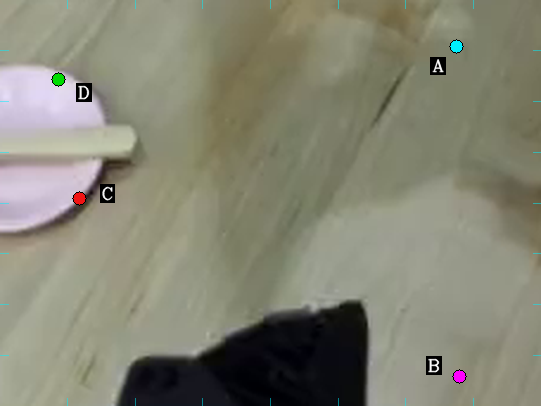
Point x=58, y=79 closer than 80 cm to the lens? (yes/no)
Yes.
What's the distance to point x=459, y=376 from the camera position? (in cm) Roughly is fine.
34 cm.
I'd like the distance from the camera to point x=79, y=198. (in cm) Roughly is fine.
38 cm.
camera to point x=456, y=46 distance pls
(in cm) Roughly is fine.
40 cm.
